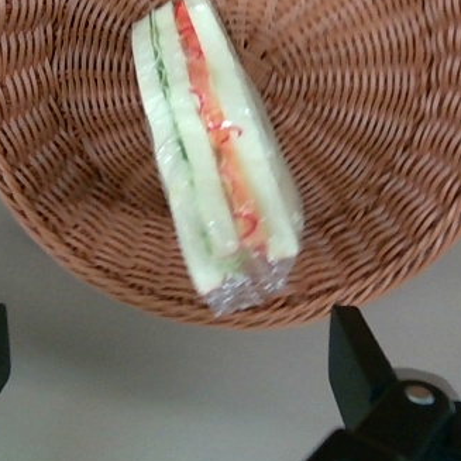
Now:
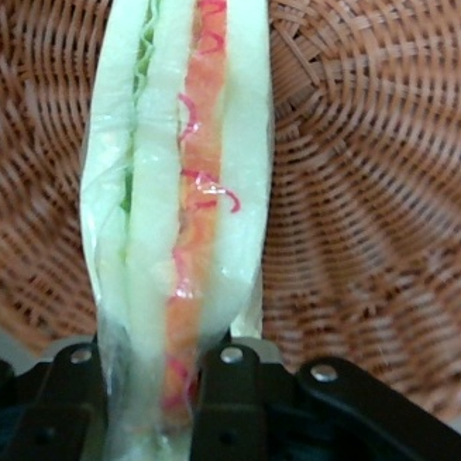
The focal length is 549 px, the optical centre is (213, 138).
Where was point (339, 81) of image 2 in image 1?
[284, 63]
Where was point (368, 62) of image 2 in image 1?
[298, 46]
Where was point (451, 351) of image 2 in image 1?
[425, 211]
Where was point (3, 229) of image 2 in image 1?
[105, 242]
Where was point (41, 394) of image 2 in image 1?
on the gripper
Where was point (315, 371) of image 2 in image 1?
on the gripper
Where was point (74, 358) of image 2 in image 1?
on the gripper
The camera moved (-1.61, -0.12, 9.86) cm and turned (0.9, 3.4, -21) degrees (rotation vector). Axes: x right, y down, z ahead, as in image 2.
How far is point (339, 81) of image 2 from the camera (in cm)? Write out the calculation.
Match in image 1: (284, 63)
Lens distortion: small
With the camera's turn undone = (284, 63) rotated by (-0.9, -3.4, 21) degrees = (272, 96)
Shift in x = 272 - 339 = -67 px
Pixels from centre = 272 - 213 = 59 px
Depth = (focal length * move right - pixels from centre * move ahead) / shift = (549 * (-1.61) - 59 * 9.86) / (-67) = (-883.89 - 581.74) / (-67) = -1465.63 / (-67) = 21.9 cm
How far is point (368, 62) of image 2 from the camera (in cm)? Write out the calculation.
Match in image 1: (298, 46)
Lens distortion: small
With the camera's turn undone = (298, 46) rotated by (-0.9, -3.4, 21) degrees = (291, 86)
Shift in x = 291 - 368 = -77 px
Pixels from centre = 291 - 213 = 78 px
Depth = (focal length * move right - pixels from centre * move ahead) / shift = (549 * (-1.61) - 78 * 9.86) / (-77) = (-883.89 - 769.08) / (-77) = -1652.97 / (-77) = 21.5 cm
